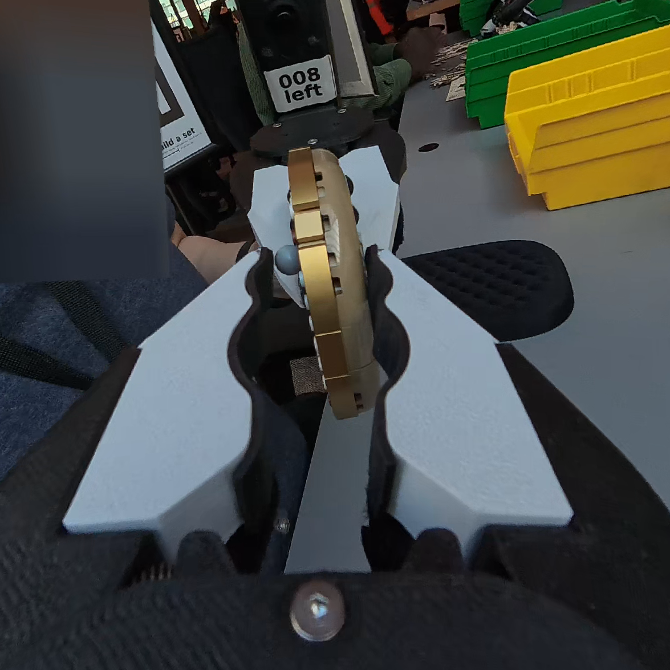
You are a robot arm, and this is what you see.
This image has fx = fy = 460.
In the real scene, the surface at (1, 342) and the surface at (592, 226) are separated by 479 millimetres, point to point.
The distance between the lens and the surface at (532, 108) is 583 millimetres.
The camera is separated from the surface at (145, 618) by 53 millimetres.
